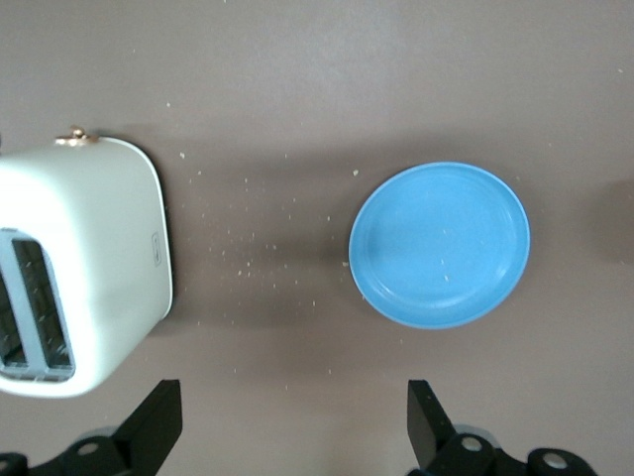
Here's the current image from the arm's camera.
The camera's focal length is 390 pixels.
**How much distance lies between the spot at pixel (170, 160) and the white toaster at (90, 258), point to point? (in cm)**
~15.6 cm

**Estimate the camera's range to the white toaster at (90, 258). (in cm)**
~32.8 cm

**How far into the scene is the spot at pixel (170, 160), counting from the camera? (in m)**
~0.438 m

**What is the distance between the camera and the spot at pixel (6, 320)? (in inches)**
~13.4 in

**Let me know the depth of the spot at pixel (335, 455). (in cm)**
~57.9 cm

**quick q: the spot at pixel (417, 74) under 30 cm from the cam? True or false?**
false

